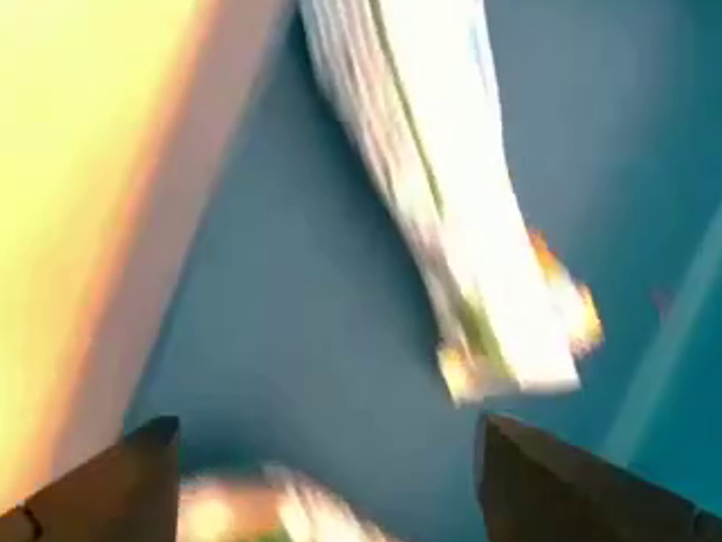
pixel (55, 468) depth beyond pixel (547, 491):
72 mm
nearer item, pixel (181, 378) vs pixel (572, 408):
Pixel (181, 378)
lens-to-pixel (372, 253) distance:
183 mm
pixel (275, 322) z distance from camera:
174 mm
